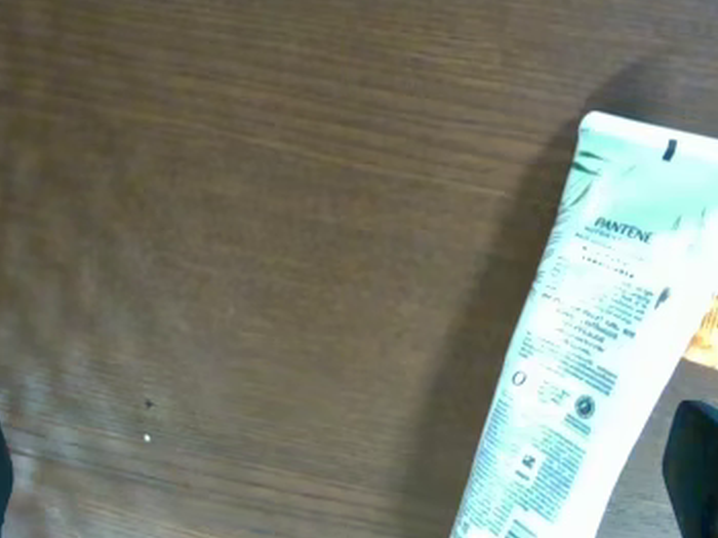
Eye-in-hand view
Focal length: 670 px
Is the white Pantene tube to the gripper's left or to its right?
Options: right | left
right
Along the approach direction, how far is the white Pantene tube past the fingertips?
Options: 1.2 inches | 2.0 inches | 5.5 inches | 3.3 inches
5.5 inches
